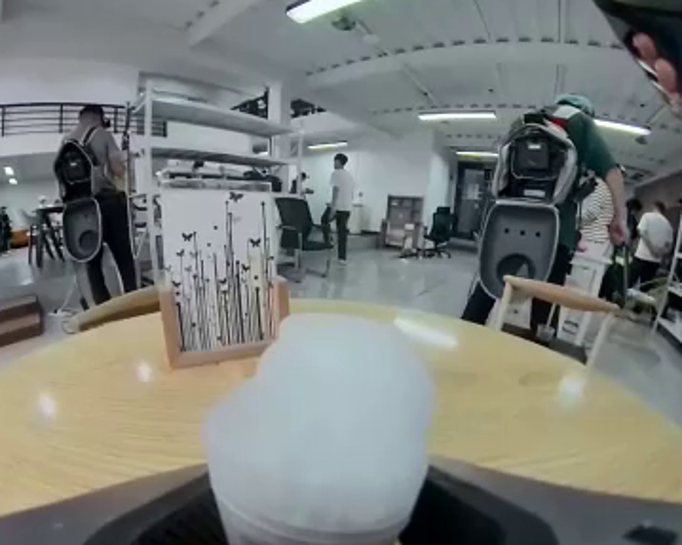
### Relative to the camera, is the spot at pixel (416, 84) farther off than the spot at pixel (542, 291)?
yes

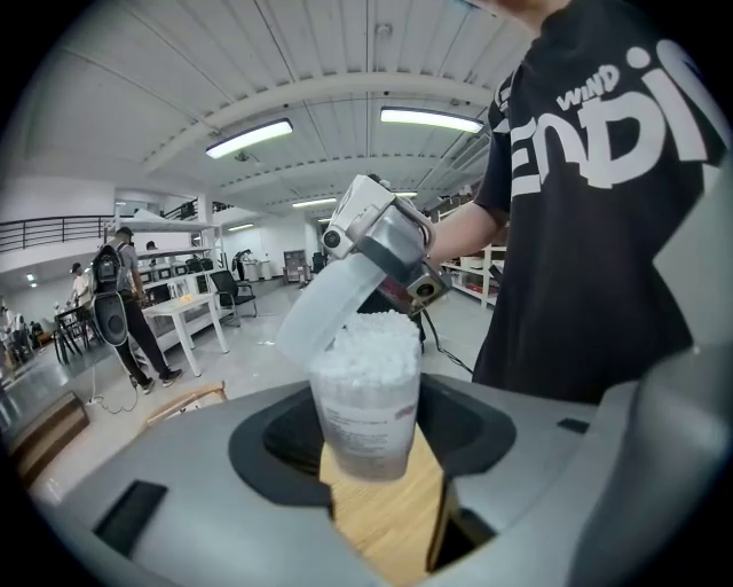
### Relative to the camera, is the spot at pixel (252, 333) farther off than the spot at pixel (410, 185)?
no

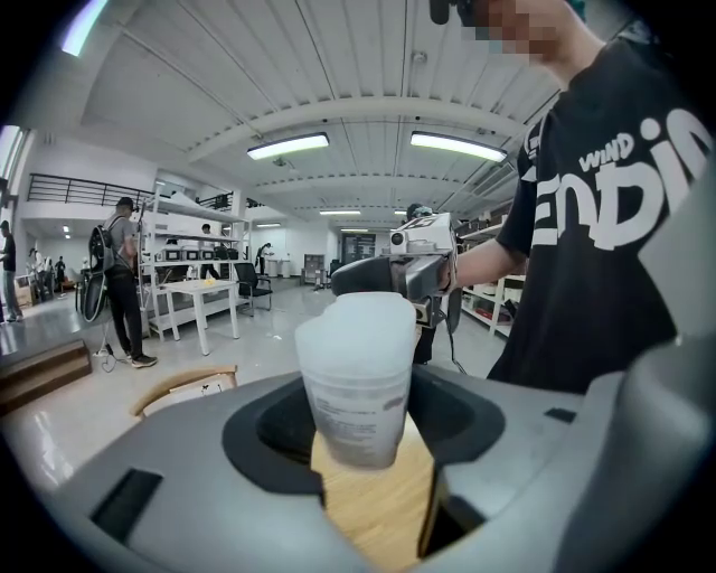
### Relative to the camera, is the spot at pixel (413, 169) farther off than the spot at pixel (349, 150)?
yes

